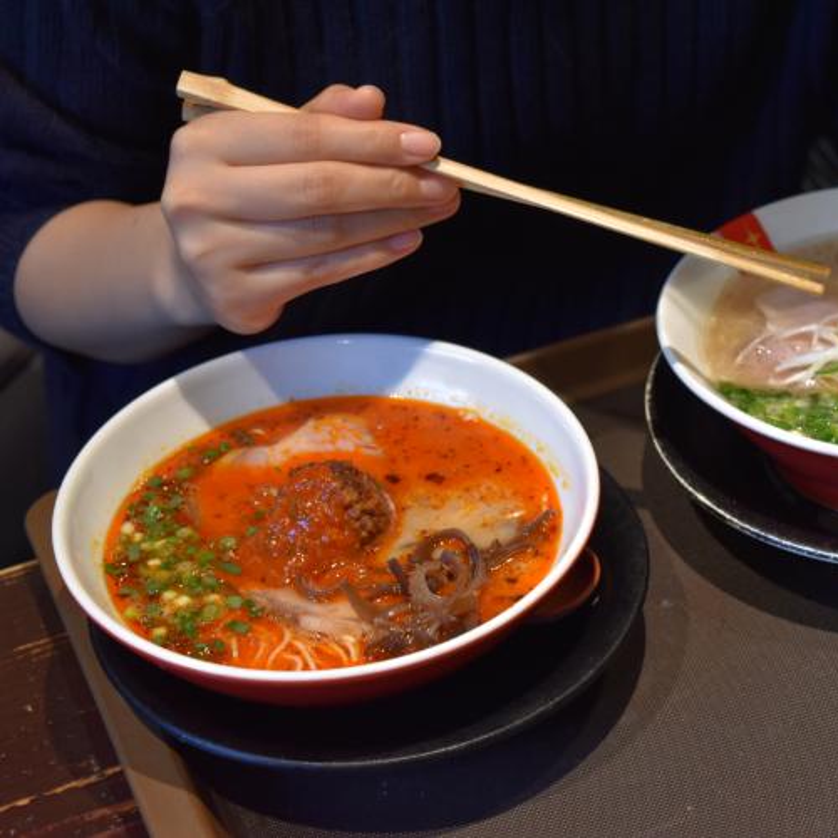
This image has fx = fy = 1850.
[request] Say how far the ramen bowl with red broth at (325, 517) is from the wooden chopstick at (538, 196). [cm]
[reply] about 12.8 cm
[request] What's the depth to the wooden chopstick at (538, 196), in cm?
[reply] about 62.1 cm
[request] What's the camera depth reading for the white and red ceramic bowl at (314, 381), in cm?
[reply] about 67.6 cm
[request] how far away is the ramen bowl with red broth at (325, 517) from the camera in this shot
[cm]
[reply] about 60.3 cm
